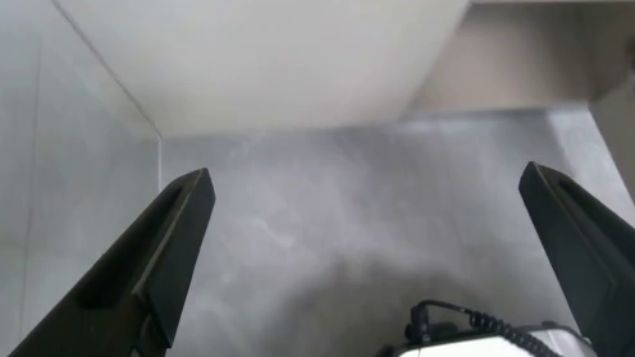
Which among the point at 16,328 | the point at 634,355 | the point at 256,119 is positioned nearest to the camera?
the point at 634,355

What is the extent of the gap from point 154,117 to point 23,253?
0.31 metres

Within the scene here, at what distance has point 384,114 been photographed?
2.300ft

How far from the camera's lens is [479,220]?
80.2 cm

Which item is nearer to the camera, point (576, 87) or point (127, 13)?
point (127, 13)

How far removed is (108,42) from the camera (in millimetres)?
448

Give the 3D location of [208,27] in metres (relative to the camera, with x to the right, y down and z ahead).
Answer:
(-0.111, -0.154, 0.441)

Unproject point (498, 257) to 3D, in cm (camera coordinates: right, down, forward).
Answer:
(35.1, 15.4, 78.4)

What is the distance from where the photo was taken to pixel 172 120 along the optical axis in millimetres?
643

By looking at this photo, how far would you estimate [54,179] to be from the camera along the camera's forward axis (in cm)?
40.0

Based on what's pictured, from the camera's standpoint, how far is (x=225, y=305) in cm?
73.2

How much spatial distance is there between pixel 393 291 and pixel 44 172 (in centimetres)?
57.6

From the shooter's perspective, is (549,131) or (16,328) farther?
(549,131)

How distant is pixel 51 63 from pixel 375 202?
0.56 m

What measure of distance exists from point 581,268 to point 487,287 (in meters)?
0.74

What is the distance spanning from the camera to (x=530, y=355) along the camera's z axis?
1.644ft

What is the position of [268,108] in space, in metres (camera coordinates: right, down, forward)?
(-0.073, -0.105, 0.636)

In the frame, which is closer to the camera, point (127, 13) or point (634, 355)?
point (634, 355)

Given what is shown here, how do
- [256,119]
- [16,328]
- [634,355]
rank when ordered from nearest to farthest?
1. [634,355]
2. [16,328]
3. [256,119]

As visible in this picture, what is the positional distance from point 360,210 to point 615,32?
537 millimetres

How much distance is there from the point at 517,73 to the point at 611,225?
2.440 ft

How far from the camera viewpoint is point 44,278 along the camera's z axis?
38.9cm

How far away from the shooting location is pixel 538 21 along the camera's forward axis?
0.78m
